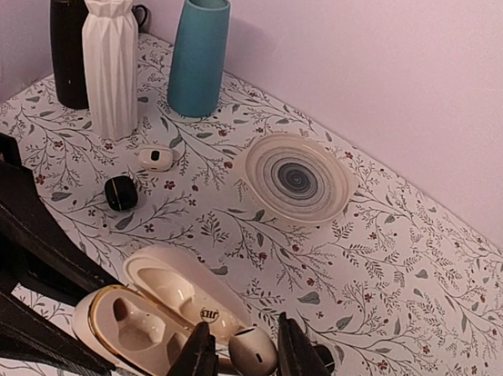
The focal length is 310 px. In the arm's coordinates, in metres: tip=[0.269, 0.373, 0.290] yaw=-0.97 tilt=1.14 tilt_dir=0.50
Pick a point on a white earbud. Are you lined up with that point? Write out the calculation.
White earbud: pixel (251, 348)
Where the gripper would land, going straight down: (245, 332)
Offset right in the picture: about 0.000 m
Offset up in the picture: about -0.006 m
Picture right, in the arm's axes = (cos(yaw), sin(yaw)) = (cos(-0.97), sin(-0.97)) = (0.565, -0.825)
Picture up, in the arm's axes = (-sin(yaw), cos(yaw)) = (0.825, 0.565)
Move = offset right * picture right + offset up * picture up = 0.000 * (0.565, -0.825) + (-0.006) * (0.825, 0.565) = (-0.005, -0.003) m
Target = tip + move = (0.269, 0.373) + (-0.005, -0.003) = (0.264, 0.370) m
Length of the move = sqrt((-0.005)^2 + (-0.003)^2) = 0.006 m
Lined up (within 0.02 m)? 0.006 < 0.02, so yes
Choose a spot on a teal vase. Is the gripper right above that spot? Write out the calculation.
Teal vase: pixel (202, 30)
Where the gripper would land, going straight down: (245, 332)
Offset right in the picture: about -0.034 m
Offset up in the picture: about 0.419 m
Picture right, in the arm's axes = (cos(yaw), sin(yaw)) = (cos(-0.97), sin(-0.97)) = (0.565, -0.825)
Picture up, in the arm's axes = (-sin(yaw), cos(yaw)) = (0.825, 0.565)
Move = offset right * picture right + offset up * picture up = -0.034 * (0.565, -0.825) + 0.419 * (0.825, 0.565) = (0.326, 0.265) m
Target = tip + move = (0.269, 0.373) + (0.326, 0.265) = (0.595, 0.638) m
Length of the move = sqrt(0.326^2 + 0.265^2) = 0.420 m
Lined up (within 0.02 m)? 0.420 >= 0.02, so no
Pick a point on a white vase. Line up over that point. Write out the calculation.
White vase: pixel (109, 30)
Where the gripper would land, going straight down: (245, 332)
Offset right in the picture: about -0.152 m
Offset up in the picture: about 0.343 m
Picture right, in the arm's axes = (cos(yaw), sin(yaw)) = (cos(-0.97), sin(-0.97)) = (0.565, -0.825)
Picture up, in the arm's axes = (-sin(yaw), cos(yaw)) = (0.825, 0.565)
Move = offset right * picture right + offset up * picture up = -0.152 * (0.565, -0.825) + 0.343 * (0.825, 0.565) = (0.197, 0.319) m
Target = tip + move = (0.269, 0.373) + (0.197, 0.319) = (0.466, 0.692) m
Length of the move = sqrt(0.197^2 + 0.319^2) = 0.375 m
Lined up before moving (within 0.02 m)? 0.375 >= 0.02, so no
